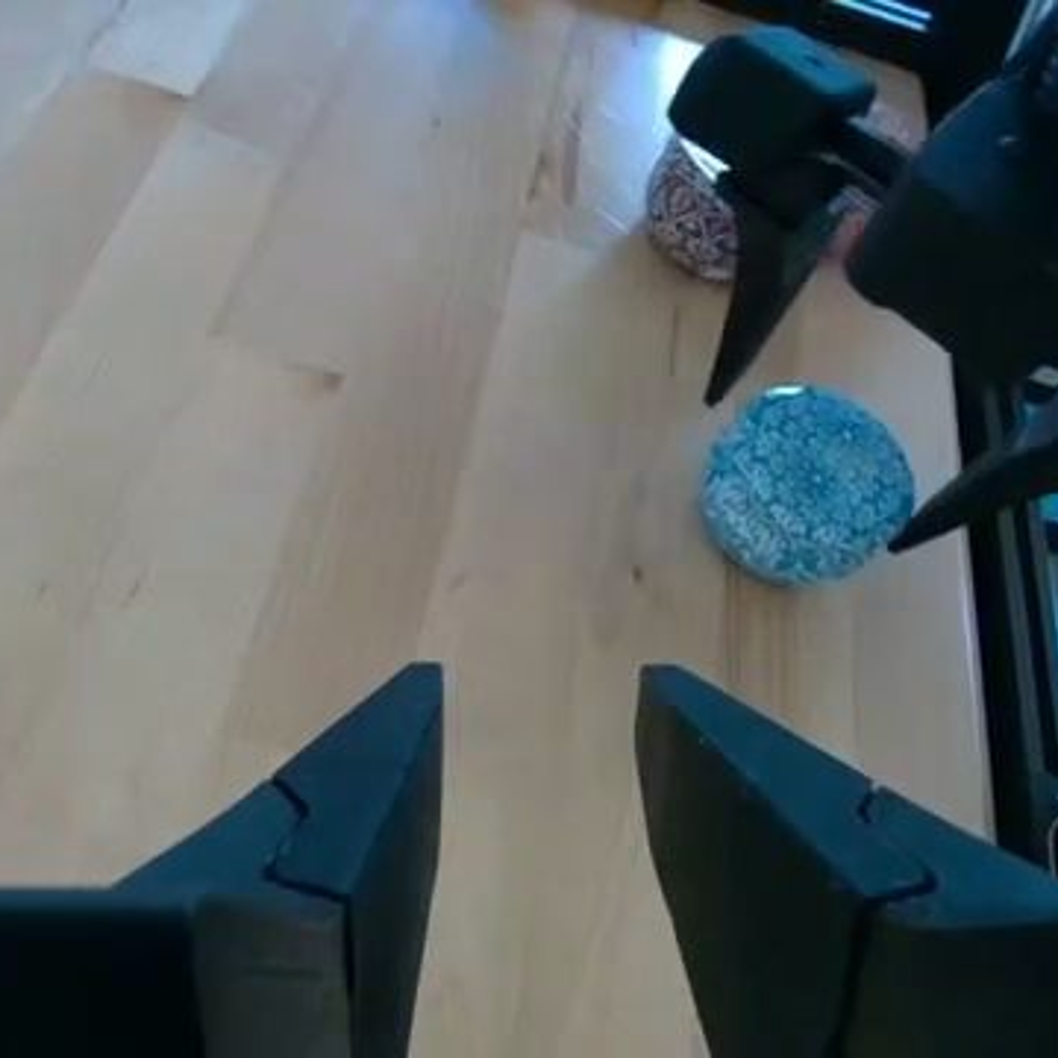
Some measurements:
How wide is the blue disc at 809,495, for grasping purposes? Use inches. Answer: 2.6
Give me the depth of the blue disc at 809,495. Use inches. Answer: 11.5
